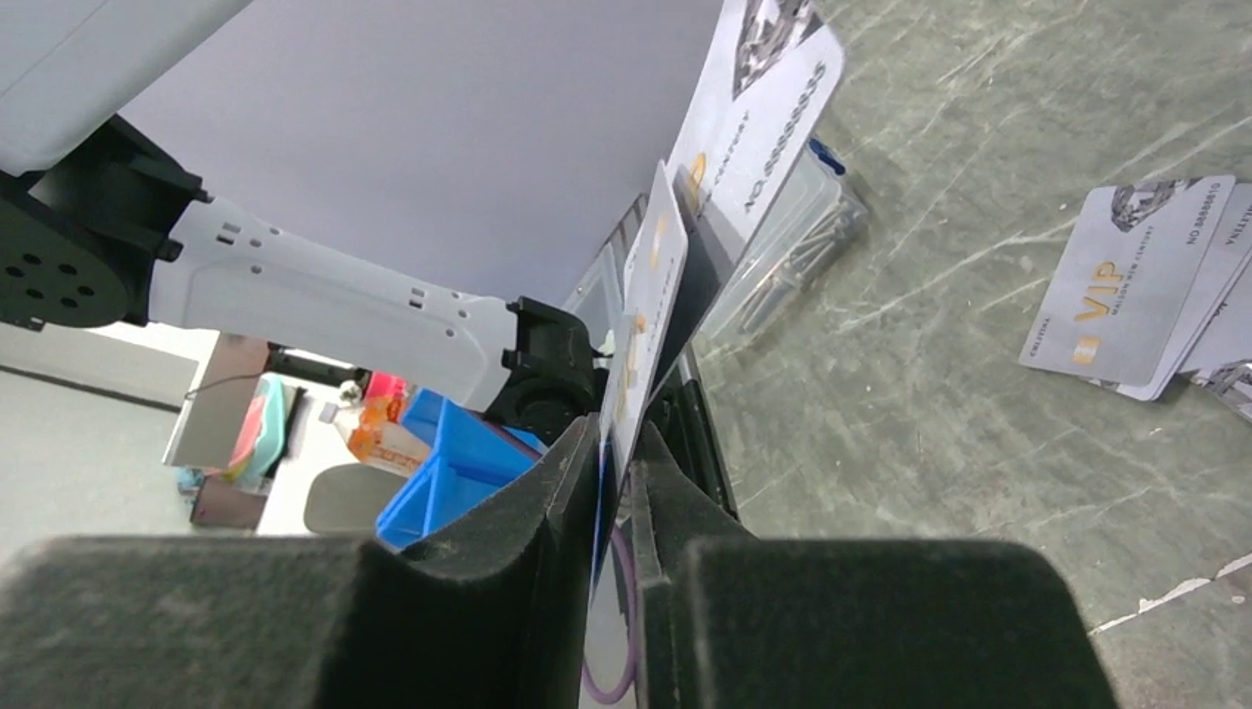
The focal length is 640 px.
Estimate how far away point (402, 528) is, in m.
0.682
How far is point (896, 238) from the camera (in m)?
0.372
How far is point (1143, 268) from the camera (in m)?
0.250
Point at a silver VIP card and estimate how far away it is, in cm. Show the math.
Pixel: (1144, 228)
Endpoints: (1082, 376), (1164, 181)
Span in pixels = sqrt((1164 - 1082)^2 + (376 - 181)^2) = 212 px
True span: about 8.6 cm
Depth = focal length * true span / span in pixels = 640 * 8.6 / 212 = 26.0 cm
